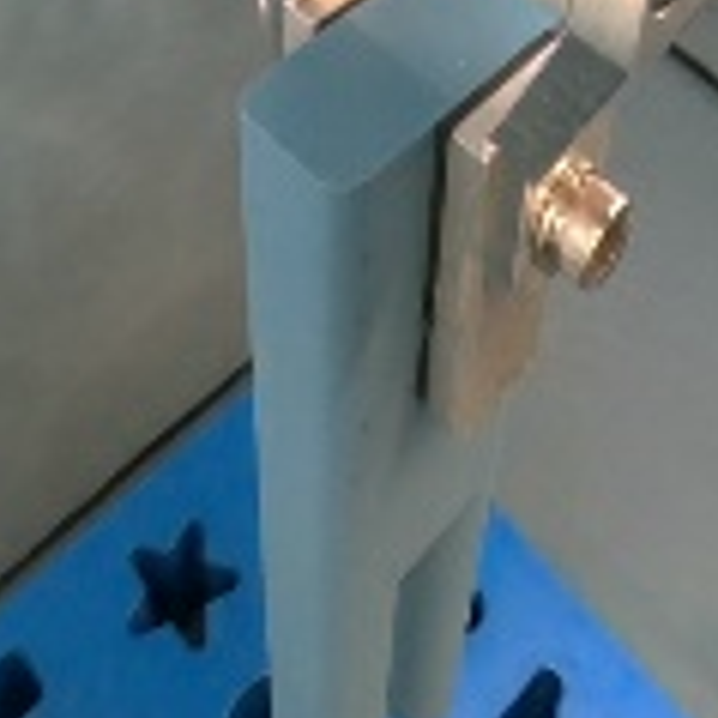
Estimate the distance from the camera to the surface at (600, 310). Report lengths in centimetres. Reply in plain English. Answer: Depth: 52.2 cm.
Would the surface at (141, 546) be farther from the viewpoint than the surface at (226, 316)? Answer: no
I want to know how far the surface at (582, 503) is from the camera. Report lengths in centimetres. Reply in plain English. Answer: Roughly 45.7 cm.
Could you estimate how far the surface at (533, 389) is from the camera, in centimetres? Reply in plain English. Answer: It's about 49.3 cm away.
What's the 3D distance the surface at (600, 310) to the surface at (226, 316), in centimetres? Reply in plain English. Answer: Close to 20.3 cm.
depth of the surface at (431, 371)
Report lengths in centimetres. Reply in plain English. Answer: Roughly 14.3 cm.
What depth would a depth sensor at the camera report for the surface at (618, 678), in centimetres? Reply in plain English. Answer: Around 35.5 cm.
